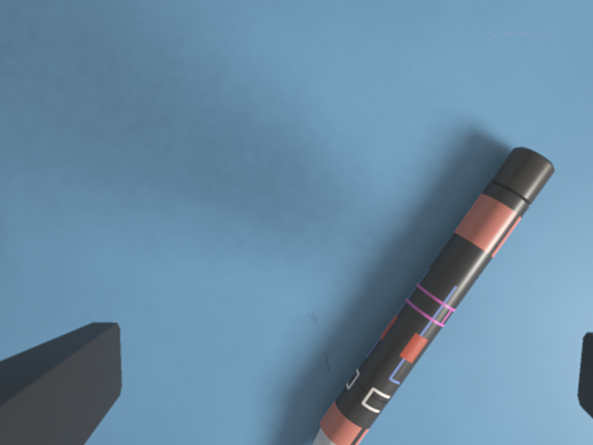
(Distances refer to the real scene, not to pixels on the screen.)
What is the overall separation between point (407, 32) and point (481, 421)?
0.414ft

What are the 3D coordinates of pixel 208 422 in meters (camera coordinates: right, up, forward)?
(-0.029, -0.065, 0.160)

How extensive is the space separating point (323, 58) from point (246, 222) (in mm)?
54

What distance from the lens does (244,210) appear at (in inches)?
5.97

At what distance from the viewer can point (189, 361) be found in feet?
0.518

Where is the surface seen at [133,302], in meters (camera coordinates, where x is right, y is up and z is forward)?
(-0.051, -0.025, 0.155)

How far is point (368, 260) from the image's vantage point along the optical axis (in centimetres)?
15.4

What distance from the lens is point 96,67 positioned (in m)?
0.146

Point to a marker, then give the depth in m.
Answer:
(431, 303), 0.142 m

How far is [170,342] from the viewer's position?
0.515ft

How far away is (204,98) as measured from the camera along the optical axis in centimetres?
14.8

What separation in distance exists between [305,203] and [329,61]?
0.043 meters

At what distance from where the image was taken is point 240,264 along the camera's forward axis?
0.154 meters

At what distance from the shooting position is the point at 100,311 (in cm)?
15.6

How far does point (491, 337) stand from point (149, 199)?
11.7 centimetres
